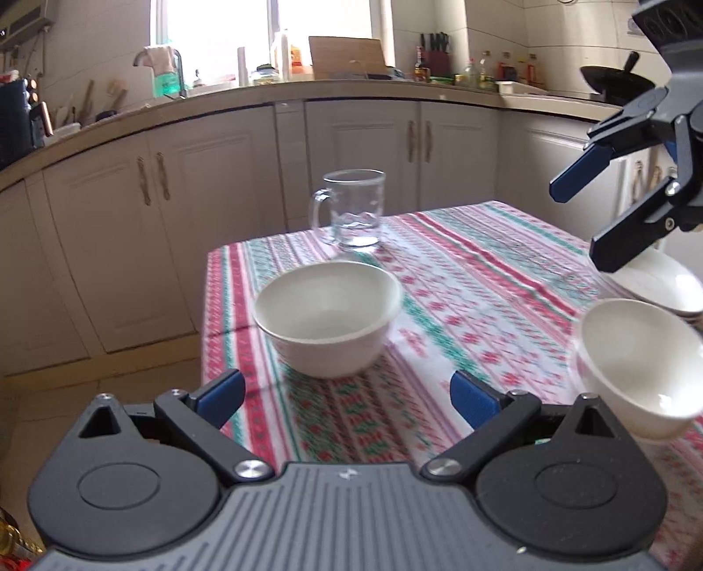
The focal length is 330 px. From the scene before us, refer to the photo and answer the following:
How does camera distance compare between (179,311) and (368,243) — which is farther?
(179,311)

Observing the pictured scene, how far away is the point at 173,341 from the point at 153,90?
1.02 m

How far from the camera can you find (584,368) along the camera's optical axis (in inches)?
5.50

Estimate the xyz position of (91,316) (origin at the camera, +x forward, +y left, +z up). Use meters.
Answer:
(0.857, 0.868, -0.067)

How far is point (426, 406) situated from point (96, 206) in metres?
1.00

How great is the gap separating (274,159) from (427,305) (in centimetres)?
74.9

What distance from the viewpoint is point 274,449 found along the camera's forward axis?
0.19 metres

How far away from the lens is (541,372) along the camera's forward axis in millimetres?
224

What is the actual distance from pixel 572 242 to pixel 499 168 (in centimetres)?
85.0

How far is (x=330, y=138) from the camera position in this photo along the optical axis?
35.45 inches

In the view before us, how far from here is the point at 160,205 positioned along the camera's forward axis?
0.81m

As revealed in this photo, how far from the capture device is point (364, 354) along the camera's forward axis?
8.63 inches

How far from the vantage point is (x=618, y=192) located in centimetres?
66.4

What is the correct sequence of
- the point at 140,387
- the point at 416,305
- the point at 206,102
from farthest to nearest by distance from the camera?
the point at 140,387, the point at 206,102, the point at 416,305

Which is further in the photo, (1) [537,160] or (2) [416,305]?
(1) [537,160]

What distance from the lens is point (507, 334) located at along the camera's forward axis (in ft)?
0.88

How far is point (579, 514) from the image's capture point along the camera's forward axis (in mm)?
34

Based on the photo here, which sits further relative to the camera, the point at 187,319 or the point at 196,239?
the point at 187,319

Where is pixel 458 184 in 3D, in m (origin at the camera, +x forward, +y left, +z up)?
(1.120, -0.410, 0.415)

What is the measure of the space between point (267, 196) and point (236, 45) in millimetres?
850

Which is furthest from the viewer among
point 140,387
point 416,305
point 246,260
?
point 140,387

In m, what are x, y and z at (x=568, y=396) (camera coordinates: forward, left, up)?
(0.199, -0.168, -0.076)

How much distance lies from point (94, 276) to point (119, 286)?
97 mm
